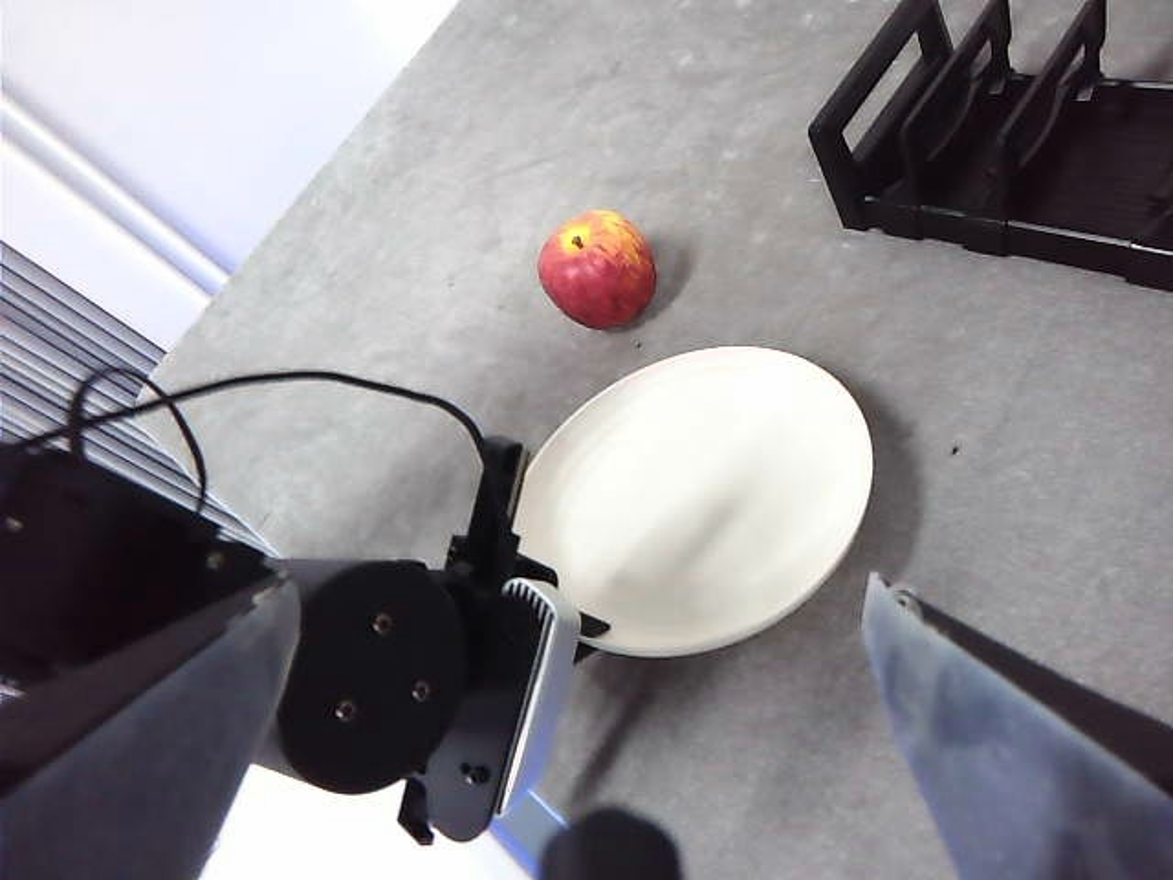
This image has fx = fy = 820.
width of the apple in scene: 3.0 inches
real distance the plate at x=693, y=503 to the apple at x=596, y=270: 6.5 inches
